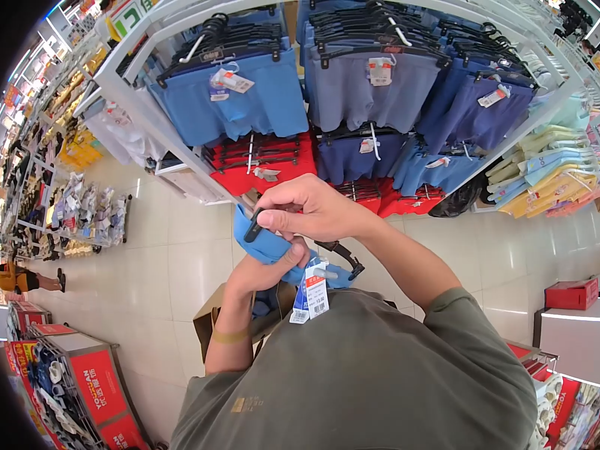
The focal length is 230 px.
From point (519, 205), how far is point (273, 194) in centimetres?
133.3

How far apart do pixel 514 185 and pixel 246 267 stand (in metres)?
1.218

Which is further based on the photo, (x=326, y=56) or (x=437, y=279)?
(x=326, y=56)

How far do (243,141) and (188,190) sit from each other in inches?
18.72

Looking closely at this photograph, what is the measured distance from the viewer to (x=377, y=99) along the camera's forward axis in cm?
50.9

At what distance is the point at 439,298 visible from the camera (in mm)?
288

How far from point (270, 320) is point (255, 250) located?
42.7cm

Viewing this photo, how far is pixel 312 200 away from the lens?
0.244m

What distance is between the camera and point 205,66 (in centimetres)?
39.2

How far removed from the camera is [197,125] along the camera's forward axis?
0.553m

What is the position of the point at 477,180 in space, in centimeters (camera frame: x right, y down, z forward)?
(104.9, -27.7, 105.4)

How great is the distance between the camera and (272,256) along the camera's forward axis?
0.986ft

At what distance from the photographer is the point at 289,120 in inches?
21.87

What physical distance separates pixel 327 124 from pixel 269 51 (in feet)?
0.932

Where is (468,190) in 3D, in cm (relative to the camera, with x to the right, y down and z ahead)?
(102.5, -22.4, 112.4)

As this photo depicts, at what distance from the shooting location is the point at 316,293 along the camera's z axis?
365 mm

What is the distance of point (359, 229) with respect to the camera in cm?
26.6

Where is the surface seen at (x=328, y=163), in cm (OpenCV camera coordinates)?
(10.8, -24.0, 86.5)

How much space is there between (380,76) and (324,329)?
51.9 cm
